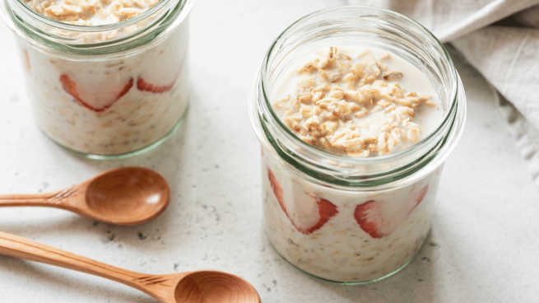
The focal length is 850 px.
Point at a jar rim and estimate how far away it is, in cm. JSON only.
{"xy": [346, 159], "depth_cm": 33.5}
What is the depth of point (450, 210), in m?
0.439
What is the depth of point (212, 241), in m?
0.426
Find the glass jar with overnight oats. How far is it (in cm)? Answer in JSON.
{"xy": [355, 139], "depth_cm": 35.1}
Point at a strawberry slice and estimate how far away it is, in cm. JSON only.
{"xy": [385, 215], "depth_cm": 36.4}
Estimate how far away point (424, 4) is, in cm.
48.4
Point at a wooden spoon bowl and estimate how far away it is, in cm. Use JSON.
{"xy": [127, 195], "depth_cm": 43.5}
